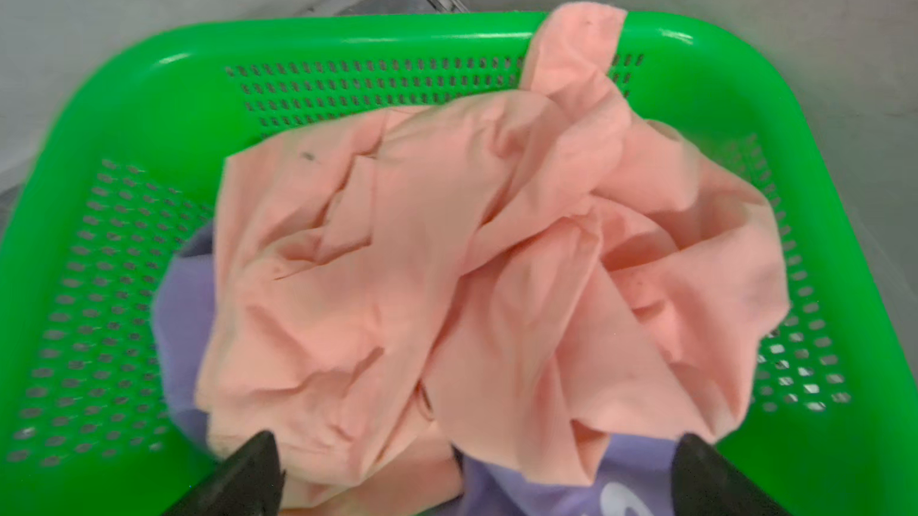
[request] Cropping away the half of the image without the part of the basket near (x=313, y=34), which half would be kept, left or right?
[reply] Left
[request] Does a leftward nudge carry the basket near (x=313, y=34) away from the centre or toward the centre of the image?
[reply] Away from the centre
